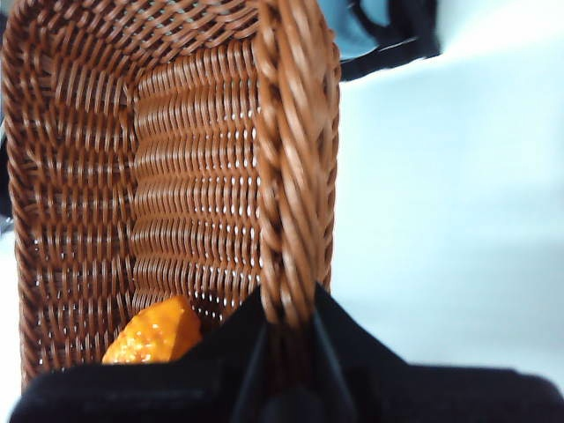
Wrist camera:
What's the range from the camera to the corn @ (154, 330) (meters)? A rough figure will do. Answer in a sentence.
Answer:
Measured from the camera, the corn @ (154, 330) is 0.19 meters away.
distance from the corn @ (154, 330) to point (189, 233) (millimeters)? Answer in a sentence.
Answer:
The direct distance between the corn @ (154, 330) and point (189, 233) works out to 51 millimeters.
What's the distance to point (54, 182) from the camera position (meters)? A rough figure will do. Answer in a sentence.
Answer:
Seen from the camera, point (54, 182) lies at a depth of 0.22 meters.
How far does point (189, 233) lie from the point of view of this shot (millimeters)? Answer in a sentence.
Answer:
Point (189, 233) is at a depth of 211 millimeters.
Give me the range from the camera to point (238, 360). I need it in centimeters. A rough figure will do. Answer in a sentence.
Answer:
From the lens, point (238, 360) is about 8 centimeters away.
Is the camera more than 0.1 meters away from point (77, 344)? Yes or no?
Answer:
yes
